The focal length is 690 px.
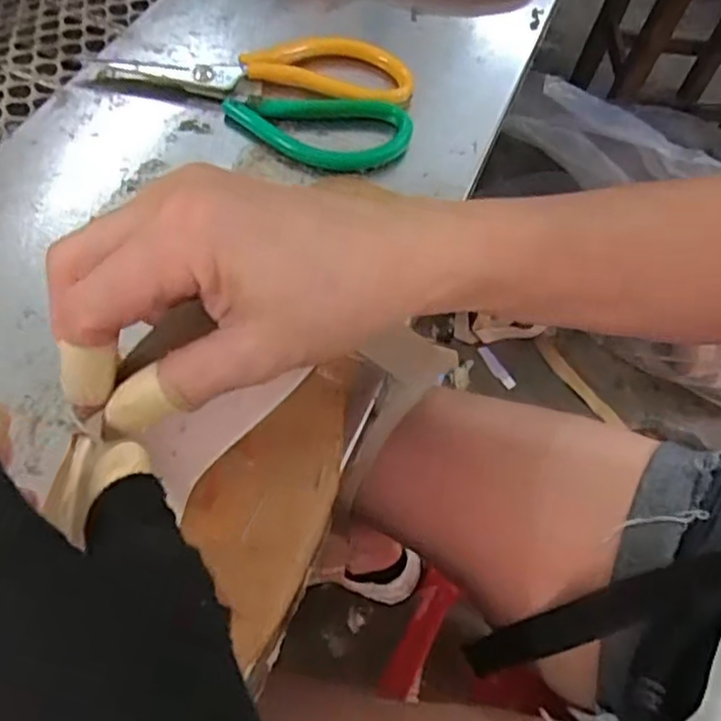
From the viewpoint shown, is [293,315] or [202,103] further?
[202,103]

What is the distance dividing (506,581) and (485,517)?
4.2 centimetres

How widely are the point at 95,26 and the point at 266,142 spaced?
0.16 meters

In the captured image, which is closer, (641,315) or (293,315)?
(293,315)

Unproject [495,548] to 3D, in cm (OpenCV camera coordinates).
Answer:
(8.5, 11.6, 43.6)

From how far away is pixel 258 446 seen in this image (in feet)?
0.99

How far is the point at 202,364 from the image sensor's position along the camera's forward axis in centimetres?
22.1

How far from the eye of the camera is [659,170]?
35.74 inches

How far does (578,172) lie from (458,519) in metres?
0.72

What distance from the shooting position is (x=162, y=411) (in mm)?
227

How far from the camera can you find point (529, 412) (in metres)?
0.49

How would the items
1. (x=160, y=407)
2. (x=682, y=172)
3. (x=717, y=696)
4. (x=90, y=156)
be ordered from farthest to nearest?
(x=682, y=172) → (x=90, y=156) → (x=717, y=696) → (x=160, y=407)

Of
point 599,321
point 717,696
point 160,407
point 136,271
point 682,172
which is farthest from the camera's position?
point 682,172

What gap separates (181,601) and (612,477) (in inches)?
12.67

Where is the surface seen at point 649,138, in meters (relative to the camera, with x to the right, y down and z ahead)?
(0.394, -0.302, 0.889)

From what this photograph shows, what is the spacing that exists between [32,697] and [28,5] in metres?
0.45

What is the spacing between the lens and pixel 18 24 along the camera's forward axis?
1.409 ft

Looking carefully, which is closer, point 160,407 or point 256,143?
point 160,407

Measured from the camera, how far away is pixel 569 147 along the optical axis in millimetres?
958

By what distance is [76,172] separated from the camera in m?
0.36

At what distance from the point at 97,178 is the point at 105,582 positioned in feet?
0.81

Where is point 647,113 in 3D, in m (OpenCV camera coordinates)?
(0.560, -0.480, 1.270)

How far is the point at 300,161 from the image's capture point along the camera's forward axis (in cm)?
37.6
